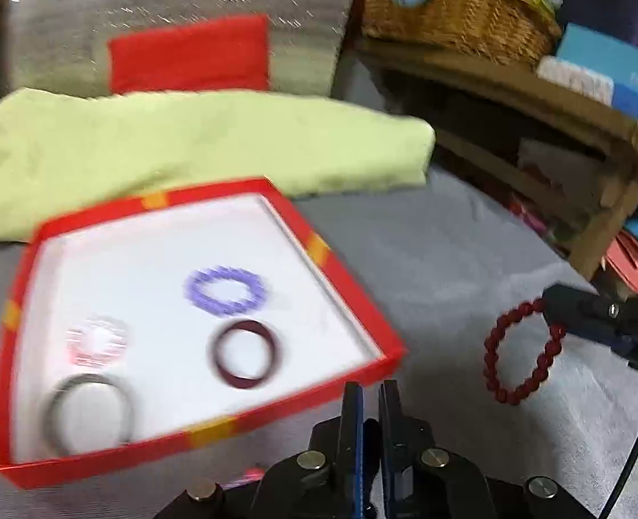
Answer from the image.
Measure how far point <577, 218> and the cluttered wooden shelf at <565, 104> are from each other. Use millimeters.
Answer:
302
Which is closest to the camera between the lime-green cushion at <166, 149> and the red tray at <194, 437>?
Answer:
red tray
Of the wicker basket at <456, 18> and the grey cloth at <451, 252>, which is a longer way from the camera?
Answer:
wicker basket
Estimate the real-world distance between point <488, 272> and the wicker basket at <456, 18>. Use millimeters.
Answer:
532
